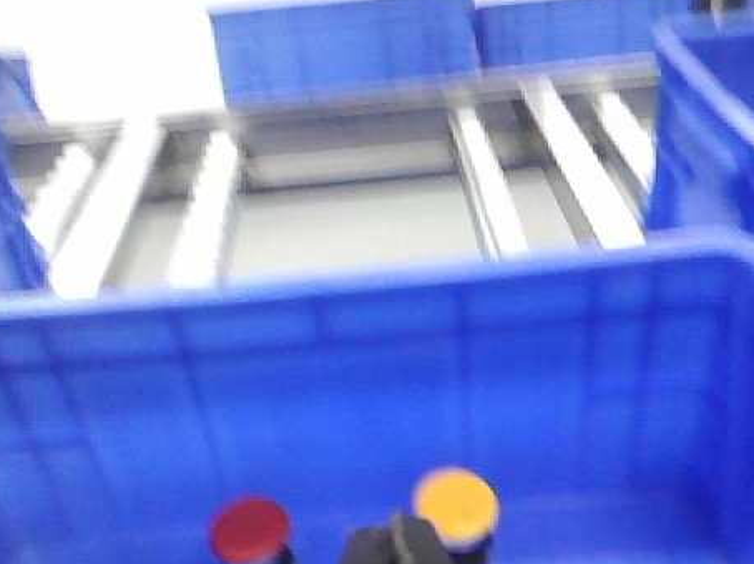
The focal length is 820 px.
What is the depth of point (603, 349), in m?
0.416
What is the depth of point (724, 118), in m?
0.525
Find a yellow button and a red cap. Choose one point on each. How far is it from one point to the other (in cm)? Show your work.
Yellow button: pixel (457, 501), depth ≈ 38.4 cm
Red cap: pixel (251, 529), depth ≈ 38.8 cm
Difference in the image plane ≈ 9.8 cm
Depth difference = 38.8 - 38.4 = 0.4 cm
Straight-line distance = √(difference in the image plane² + depth difference²) = √(9.8² + 0.4²) = 9.8 cm
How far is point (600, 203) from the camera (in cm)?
77.2
